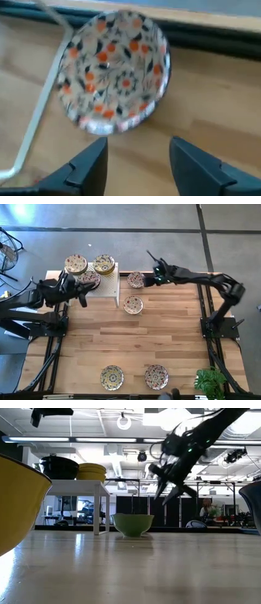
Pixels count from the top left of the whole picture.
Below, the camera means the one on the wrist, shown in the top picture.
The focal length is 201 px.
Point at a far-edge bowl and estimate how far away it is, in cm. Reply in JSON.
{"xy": [114, 69], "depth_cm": 24.0}
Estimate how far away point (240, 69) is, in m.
0.197
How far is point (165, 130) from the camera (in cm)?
21.6
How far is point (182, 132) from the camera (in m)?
0.209
